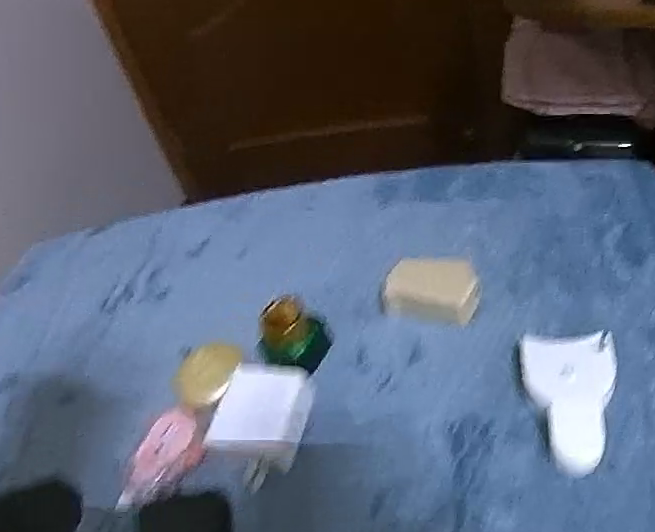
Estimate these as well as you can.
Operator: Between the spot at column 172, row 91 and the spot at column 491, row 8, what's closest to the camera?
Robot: The spot at column 491, row 8.
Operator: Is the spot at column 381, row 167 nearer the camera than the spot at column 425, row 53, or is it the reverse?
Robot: The spot at column 425, row 53.
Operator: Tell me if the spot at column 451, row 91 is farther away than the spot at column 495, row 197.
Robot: Yes.
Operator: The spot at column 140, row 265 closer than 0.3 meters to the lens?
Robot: No.
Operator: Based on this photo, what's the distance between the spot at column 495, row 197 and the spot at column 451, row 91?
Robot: 0.98 meters.
